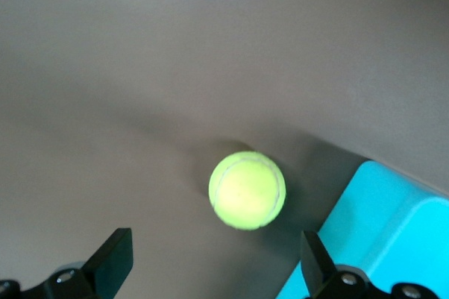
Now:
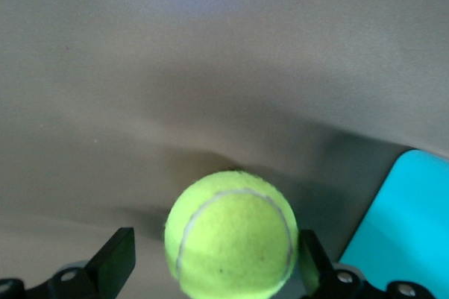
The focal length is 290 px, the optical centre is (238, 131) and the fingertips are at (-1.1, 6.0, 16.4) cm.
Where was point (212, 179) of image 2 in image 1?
[241, 153]
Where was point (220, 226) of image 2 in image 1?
[242, 173]
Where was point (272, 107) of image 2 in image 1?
[280, 120]
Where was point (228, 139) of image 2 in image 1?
[252, 135]
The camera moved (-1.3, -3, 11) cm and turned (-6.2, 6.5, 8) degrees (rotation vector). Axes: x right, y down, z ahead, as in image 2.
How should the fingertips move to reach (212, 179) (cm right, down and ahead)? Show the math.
Same point in image 1: (241, 153)
Lens distortion: small
With the camera's turn undone = (241, 153) rotated by (6.2, -6.5, -8) degrees = (209, 123)
Parallax in y = 123 - 179 = -56 px
Pixels from centre = 123 - 131 = -8 px
Depth = (focal length · move down - pixels from centre · move ahead) / parallax = (290 · (-3) - (-8) · 11) / (-56) = (-870 - (-88)) / (-56) = -782 / (-56) = 14.0 cm
Right of the camera = (x - centre x) · depth / focal length = (212 - 238) · 14.0 / 290 = -1.3 cm
Down from the camera = (y - centre y) · depth / focal length = (179 - 131) · 14.0 / 290 = 2.3 cm
From the fingertips = (right, down, depth) - fingertips = (-1.3, 2.3, 14.0) - (-1.1, 6.0, 16.4) = (-0.2, -3.7, -2.4) cm
Is that point where the fingertips would close? no
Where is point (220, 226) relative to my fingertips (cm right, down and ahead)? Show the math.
Same point in image 1: (242, 173)
Lens distortion: small
With the camera's turn undone = (242, 173) rotated by (6.2, -6.5, -8) degrees = (213, 143)
Parallax in y = 143 - 226 = -83 px
Pixels from centre = 143 - 131 = 12 px
Depth = (focal length · move down - pixels from centre · move ahead) / parallax = (290 · (-3) - 12 · 11) / (-83) = (-870 - 132) / (-83) = -1002 / (-83) = 12.1 cm
Right of the camera = (x - centre x) · depth / focal length = (220 - 238) · 12.1 / 290 = -0.8 cm
Down from the camera = (y - centre y) · depth / focal length = (226 - 131) · 12.1 / 290 = 4.0 cm
From the fingertips = (right, down, depth) - fingertips = (-0.8, 4.0, 12.1) - (-1.1, 6.0, 16.4) = (0.3, -2.0, -4.3) cm
Is that point where the fingertips would close? no
